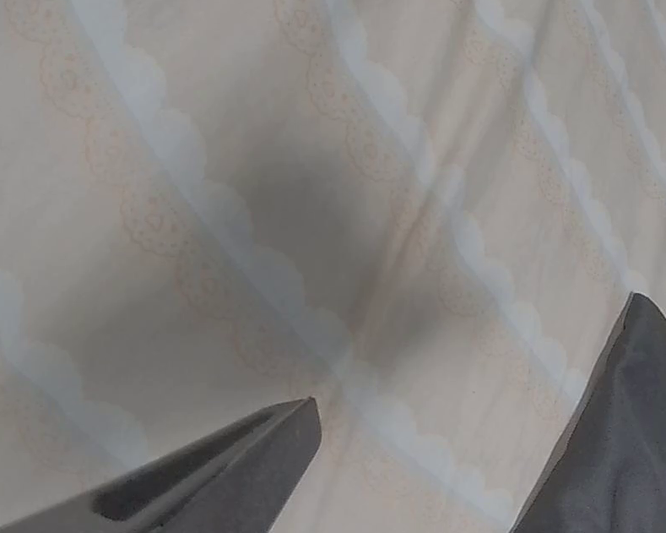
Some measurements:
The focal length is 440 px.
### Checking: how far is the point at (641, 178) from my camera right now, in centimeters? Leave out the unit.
22.1

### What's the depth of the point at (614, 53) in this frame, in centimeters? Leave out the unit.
20.6

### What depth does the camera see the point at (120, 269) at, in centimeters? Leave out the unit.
14.6

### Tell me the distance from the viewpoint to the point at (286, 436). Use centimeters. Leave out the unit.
10.1

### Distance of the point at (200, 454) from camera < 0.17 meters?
yes

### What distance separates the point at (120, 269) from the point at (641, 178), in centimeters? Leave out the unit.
27.1

